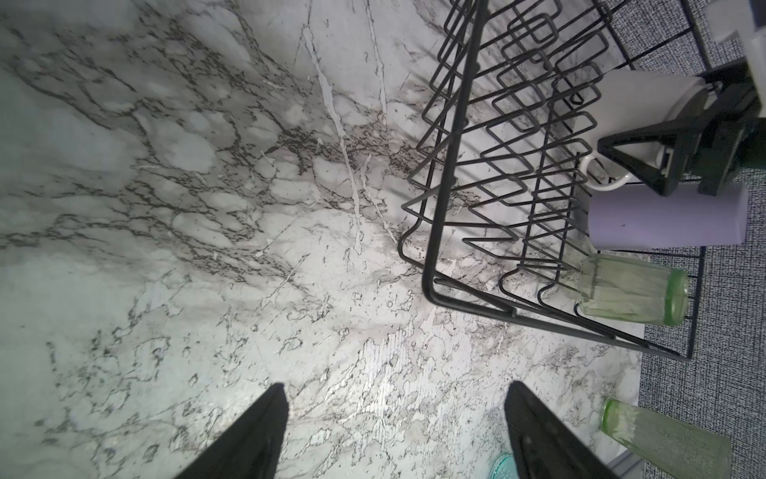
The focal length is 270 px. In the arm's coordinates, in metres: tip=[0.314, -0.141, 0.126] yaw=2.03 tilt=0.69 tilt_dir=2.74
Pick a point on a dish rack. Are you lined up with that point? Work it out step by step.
Dish rack: pixel (525, 157)
Spot straight below the gripper: (302, 315)
Gap right in the image ~ 0.265 m
Gap up in the image ~ 0.142 m
Image right, in the arm's axes = (cos(yaw), sin(yaw)) = (cos(2.03), sin(2.03)) = (-0.443, 0.896)
Image up, in the arm's axes = (-sin(yaw), cos(yaw)) = (-0.896, -0.443)
Move = gap right * image right + gap up * image up = 0.265 * (-0.443, 0.896) + 0.142 * (-0.896, -0.443) = (-0.245, 0.175) m
Goal = tip + move = (0.314, -0.141) + (-0.245, 0.175) = (0.069, 0.034) m
Distance to move = sqrt((-0.245)**2 + 0.175**2) = 0.301 m
Lined up (within 0.02 m)? 0.301 >= 0.02, so no
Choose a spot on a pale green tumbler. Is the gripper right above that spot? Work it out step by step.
Pale green tumbler: pixel (628, 290)
Spot straight below the gripper: (302, 315)
Gap right in the image ~ 0.360 m
Gap up in the image ~ -0.009 m (measured parallel to the ground, though from here the point appears above the landing spot)
Image right, in the arm's axes = (cos(yaw), sin(yaw)) = (cos(2.03), sin(2.03)) = (-0.443, 0.896)
Image up, in the arm's axes = (-sin(yaw), cos(yaw)) = (-0.896, -0.443)
Move = gap right * image right + gap up * image up = 0.360 * (-0.443, 0.896) + (-0.009) * (-0.896, -0.443) = (-0.151, 0.327) m
Goal = tip + move = (0.314, -0.141) + (-0.151, 0.327) = (0.163, 0.186) m
Distance to move = sqrt((-0.151)**2 + 0.327**2) = 0.360 m
Lined up (within 0.02 m)? 0.360 >= 0.02, so no
